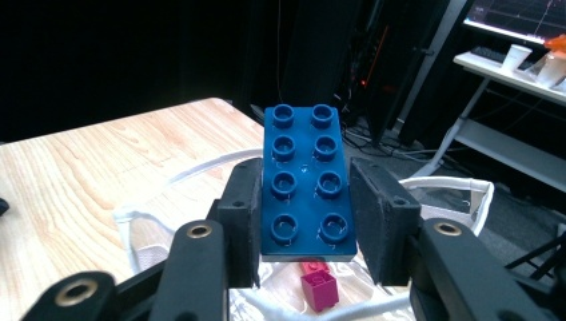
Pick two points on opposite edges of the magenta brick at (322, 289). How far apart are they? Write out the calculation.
Physical size ~ 3.7 cm
Edge pixels: (306, 295), (336, 285)
Apparent size = sqrt((336 - 306)**2 + (295 - 285)**2) = 32 px
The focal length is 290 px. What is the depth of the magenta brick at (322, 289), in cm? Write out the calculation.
Distance from the camera = focal length * physical size / apparent size = 290 * 3.7 / 32 = 33.5 cm
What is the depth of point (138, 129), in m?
0.549
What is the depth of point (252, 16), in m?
1.431
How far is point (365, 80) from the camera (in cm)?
199.6
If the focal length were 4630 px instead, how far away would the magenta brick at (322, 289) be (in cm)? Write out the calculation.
Distance from the camera = focal length * physical size / apparent size = 4630 * 3.7 / 32 = 535.3 cm
